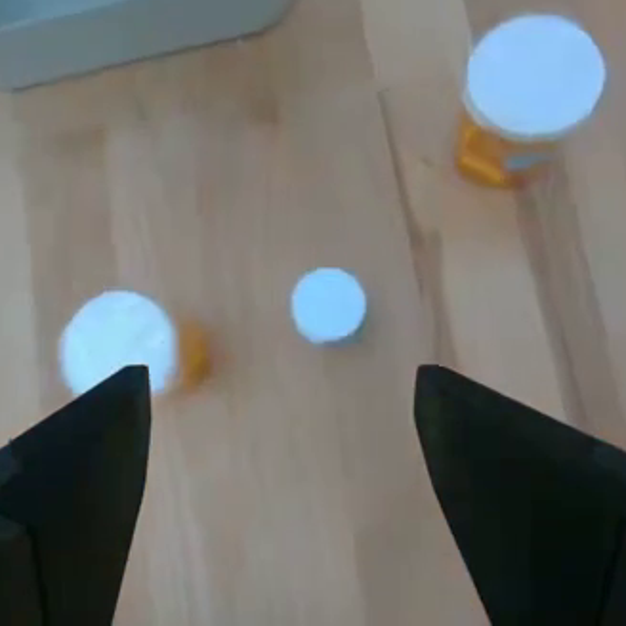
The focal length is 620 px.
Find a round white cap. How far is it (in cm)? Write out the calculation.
Pixel: (537, 69)
Edge pixels: (467, 70), (604, 85)
Apparent size = √((604 − 467)² + (85 − 70)²) = 138 px
Actual size ≈ 4.5 cm
Distance from the camera = focal length × actual size ÷ apparent size = 620 × 4.5 ÷ 138 = 20.2 cm
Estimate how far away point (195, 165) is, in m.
0.308
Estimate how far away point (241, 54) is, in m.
0.312
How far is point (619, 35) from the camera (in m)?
0.272
